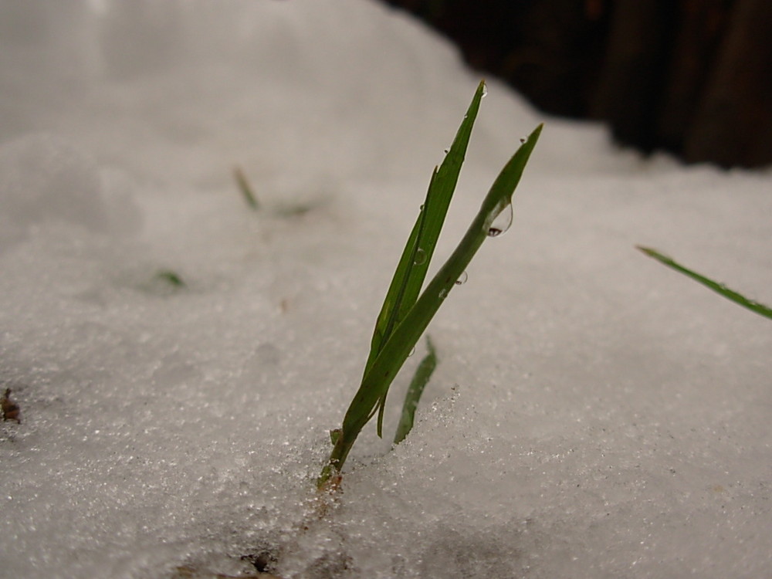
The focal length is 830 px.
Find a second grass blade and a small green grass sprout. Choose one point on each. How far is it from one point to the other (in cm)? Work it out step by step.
Second grass blade: pixel (421, 242), depth ≈ 12.0 cm
Small green grass sprout: pixel (412, 276), depth ≈ 12.1 cm
Offset across the image ≈ 0.5 cm
Depth offset = 12.1 − 12.0 = 0.1 cm
Straight-line distance = √(offset across the image² + depth offset²) = √(0.5² + 0.1²) = 0.5 cm
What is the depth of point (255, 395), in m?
0.138
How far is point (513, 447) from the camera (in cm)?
12.5
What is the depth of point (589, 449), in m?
0.126
